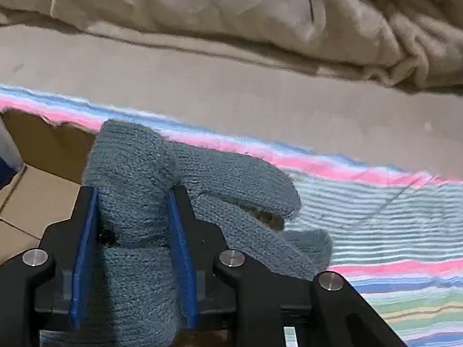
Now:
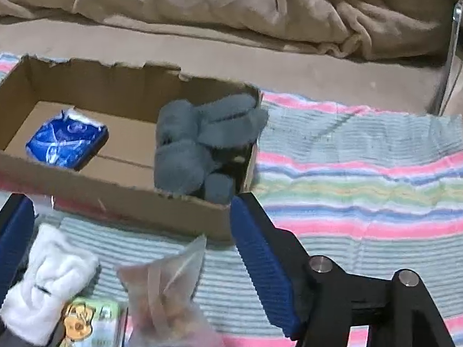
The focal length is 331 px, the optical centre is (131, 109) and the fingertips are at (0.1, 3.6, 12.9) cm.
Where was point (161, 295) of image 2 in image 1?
out of view
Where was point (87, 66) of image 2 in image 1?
[29, 120]
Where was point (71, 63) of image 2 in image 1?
[9, 115]
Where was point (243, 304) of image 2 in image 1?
out of view
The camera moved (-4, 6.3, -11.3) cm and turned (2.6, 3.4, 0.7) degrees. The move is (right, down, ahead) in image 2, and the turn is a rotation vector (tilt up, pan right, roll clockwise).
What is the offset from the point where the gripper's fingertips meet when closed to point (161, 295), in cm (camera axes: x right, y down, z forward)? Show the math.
In image 1: out of view, so can't triangulate
Depth ~ 19.0 cm
Right of the camera ~ 1.9 cm
Down from the camera ~ 12.1 cm
Offset = (right, down, depth) - fingertips = (1.9, 12.1, 19.0) - (0.1, 3.6, 12.9) = (1.8, 8.5, 6.1) cm
Between the fingers? no
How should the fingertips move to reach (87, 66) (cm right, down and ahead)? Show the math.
In image 1: (29, 120)
Lens distortion: small
Without the rotation = (29, 120) rotated by (-2.6, -3.4, -0.7) degrees = (7, 137)
Disparity in x = 7 - 87 = -80 px
Pixels from centre = 7 - 131 = -124 px
Depth = (focal length * move right - pixels from centre * move ahead) / disparity = (331 * (-4) - (-124) * (-11.3)) / (-80) = (-1324 - 1401.2) / (-80) = -2725.2 / (-80) = 34.1 cm
Right of the camera = (x - centre x) * depth / focal length = (87 - 131) * 34.1 / 331 = -4.5 cm
Down from the camera = (y - centre y) * depth / focal length = (66 - 109) * 34.1 / 331 = -4.4 cm
Offset = (right, down, depth) - fingertips = (-4.5, -4.4, 34.1) - (0.1, 3.6, 12.9) = (-4.6, -8.0, 21.2) cm
Between the fingers? no
